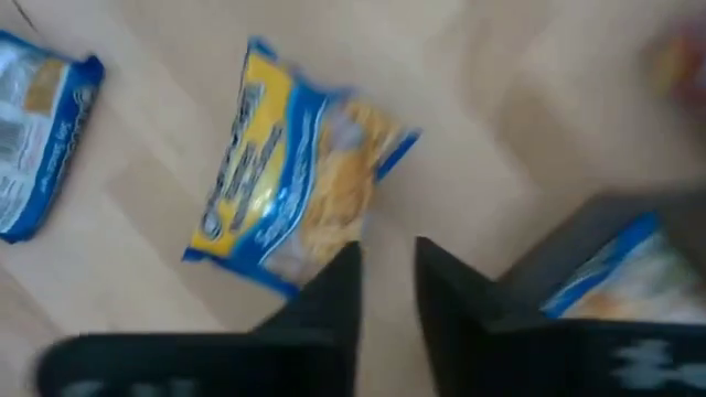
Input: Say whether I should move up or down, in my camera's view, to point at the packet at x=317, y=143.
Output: up
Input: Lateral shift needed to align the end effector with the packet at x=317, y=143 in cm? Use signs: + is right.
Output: -3.0
